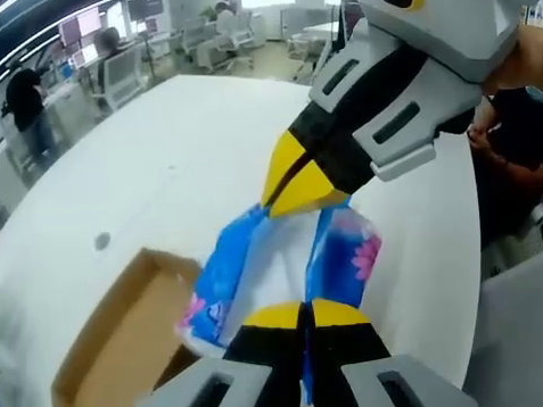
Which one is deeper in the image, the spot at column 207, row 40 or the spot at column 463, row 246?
The spot at column 207, row 40.
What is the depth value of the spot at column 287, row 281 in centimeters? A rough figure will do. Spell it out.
Fourteen centimetres.
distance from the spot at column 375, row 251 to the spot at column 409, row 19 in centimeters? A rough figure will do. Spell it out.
Fourteen centimetres.
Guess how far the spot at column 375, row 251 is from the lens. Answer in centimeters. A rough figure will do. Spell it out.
Fifteen centimetres.
